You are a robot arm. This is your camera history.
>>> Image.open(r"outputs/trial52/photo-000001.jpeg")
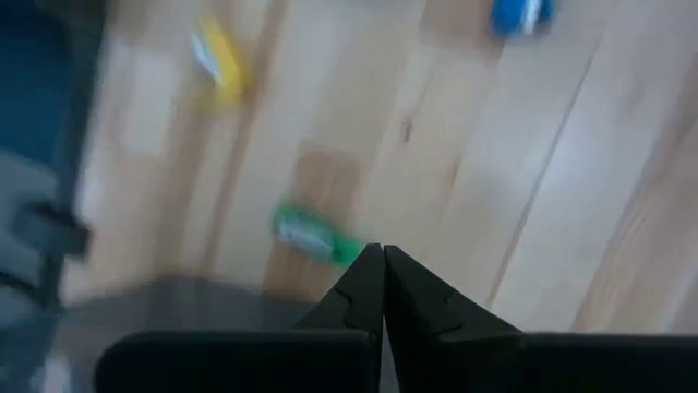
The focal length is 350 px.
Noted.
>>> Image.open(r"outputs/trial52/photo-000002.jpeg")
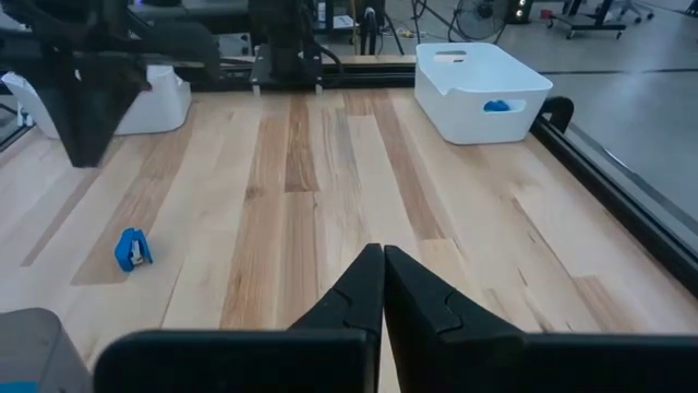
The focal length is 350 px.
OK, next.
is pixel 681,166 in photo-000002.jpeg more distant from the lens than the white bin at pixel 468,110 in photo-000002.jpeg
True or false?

True.

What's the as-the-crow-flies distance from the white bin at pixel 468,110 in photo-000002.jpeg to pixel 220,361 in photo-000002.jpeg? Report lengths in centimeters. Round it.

I get 47 cm.

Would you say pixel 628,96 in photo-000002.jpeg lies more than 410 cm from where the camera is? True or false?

False.

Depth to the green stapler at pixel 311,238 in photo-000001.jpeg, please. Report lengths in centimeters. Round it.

The green stapler at pixel 311,238 in photo-000001.jpeg sits about 20 cm away.

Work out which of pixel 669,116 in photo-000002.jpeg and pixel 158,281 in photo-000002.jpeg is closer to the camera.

Pixel 158,281 in photo-000002.jpeg, I think.

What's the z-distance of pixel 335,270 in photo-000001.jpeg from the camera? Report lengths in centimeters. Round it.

That's 22 cm.

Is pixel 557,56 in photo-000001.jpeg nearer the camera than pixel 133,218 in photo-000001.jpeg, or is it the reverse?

Pixel 557,56 in photo-000001.jpeg is closer to the camera.

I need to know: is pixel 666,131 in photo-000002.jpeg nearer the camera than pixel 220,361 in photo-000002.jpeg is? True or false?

False.

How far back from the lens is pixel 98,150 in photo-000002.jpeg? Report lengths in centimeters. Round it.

Close to 26 cm.

